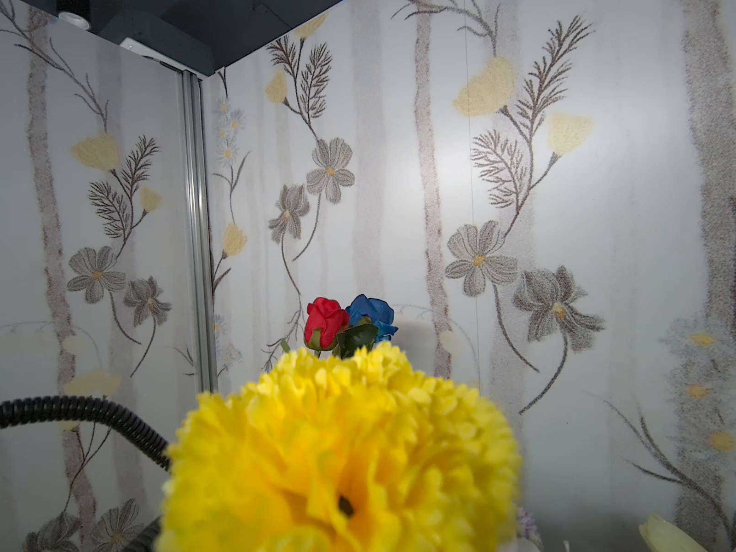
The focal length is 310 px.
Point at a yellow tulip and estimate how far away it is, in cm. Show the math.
Position in the image: (485, 94)
Edges: (474, 76), (503, 106)
Span in pixels = √((503 − 474)² + (106 − 76)²) = 42 px
Real span ≈ 5.8 cm
Distance = focal length × real span ÷ span in pixels = 310 × 5.8 ÷ 42 = 42.8 cm
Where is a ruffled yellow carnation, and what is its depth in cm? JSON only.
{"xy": [397, 464], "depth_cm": 6.5}
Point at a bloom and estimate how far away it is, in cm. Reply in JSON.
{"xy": [476, 265], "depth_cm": 45.1}
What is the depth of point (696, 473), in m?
0.33
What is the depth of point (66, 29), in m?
0.55
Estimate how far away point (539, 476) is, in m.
0.41
